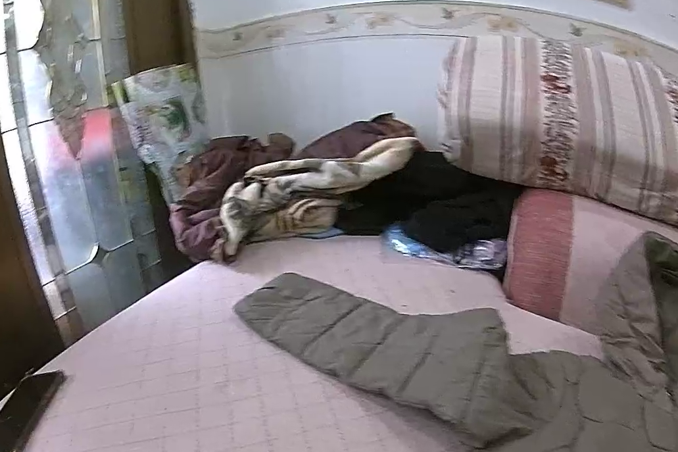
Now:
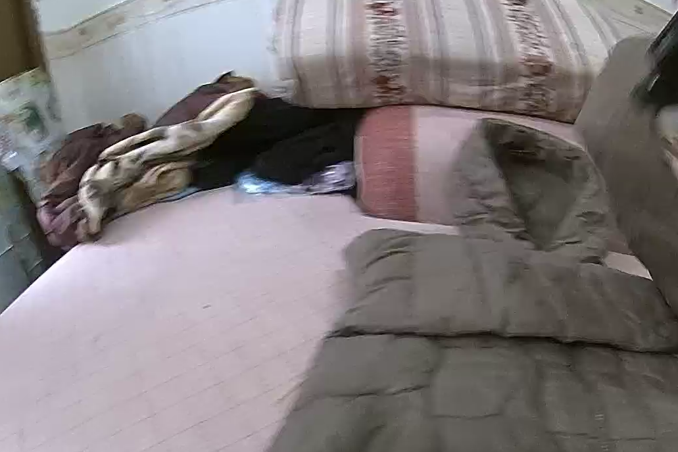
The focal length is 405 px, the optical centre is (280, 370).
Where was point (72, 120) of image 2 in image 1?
[216, 126]
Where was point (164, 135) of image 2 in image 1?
[319, 169]
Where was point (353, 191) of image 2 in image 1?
[500, 273]
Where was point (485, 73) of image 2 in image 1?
[647, 176]
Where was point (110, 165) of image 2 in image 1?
[255, 186]
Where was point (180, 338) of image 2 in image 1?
[318, 410]
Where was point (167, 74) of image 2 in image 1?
[322, 100]
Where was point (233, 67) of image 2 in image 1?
[393, 109]
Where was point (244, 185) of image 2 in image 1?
[393, 240]
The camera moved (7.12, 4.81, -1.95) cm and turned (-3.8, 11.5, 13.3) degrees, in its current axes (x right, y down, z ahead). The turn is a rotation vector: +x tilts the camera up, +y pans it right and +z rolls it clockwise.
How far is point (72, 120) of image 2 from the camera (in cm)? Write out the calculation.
Same point in image 1: (216, 126)
Lens distortion: too large to triangulate
Estimated depth ≈ 96.2 cm
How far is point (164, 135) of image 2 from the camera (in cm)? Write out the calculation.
Same point in image 1: (319, 169)
Lens distortion: too large to triangulate
Estimated depth ≈ 68.6 cm
